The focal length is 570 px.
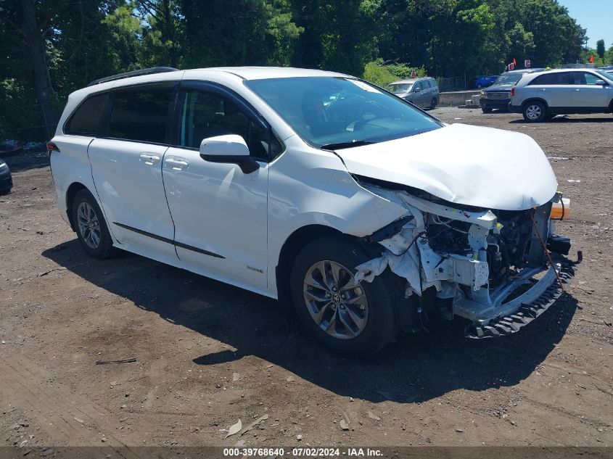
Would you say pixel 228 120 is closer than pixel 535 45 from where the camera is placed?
Yes

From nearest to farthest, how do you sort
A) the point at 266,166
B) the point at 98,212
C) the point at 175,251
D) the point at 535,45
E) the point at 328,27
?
the point at 266,166, the point at 175,251, the point at 98,212, the point at 328,27, the point at 535,45

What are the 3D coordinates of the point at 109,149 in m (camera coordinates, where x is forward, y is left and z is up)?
(5.55, 1.91, 0.77)

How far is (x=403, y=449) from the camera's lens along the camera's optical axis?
3051mm

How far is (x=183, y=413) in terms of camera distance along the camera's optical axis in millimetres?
3492

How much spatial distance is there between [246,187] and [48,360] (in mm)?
1962

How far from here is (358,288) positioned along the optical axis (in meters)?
3.74

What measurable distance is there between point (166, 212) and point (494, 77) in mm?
53280

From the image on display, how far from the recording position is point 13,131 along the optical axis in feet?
66.6

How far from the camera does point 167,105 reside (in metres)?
5.05

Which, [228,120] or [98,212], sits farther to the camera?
[98,212]

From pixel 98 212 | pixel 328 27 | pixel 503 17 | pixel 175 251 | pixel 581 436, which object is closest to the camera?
pixel 581 436

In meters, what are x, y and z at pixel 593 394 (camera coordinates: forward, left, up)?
(3.45, -1.73, -0.99)

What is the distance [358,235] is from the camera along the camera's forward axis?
359 centimetres

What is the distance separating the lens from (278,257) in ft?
13.5

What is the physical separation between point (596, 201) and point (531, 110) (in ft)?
41.0

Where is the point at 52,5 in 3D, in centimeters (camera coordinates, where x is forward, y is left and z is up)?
(1942, 862, 761)

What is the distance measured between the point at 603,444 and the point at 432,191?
1641 mm

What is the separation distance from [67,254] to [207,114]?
3.10m

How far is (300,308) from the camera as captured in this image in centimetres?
412

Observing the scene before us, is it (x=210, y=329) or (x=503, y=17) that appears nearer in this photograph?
(x=210, y=329)

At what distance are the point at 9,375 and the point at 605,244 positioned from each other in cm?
562

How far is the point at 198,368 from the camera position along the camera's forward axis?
13.1ft
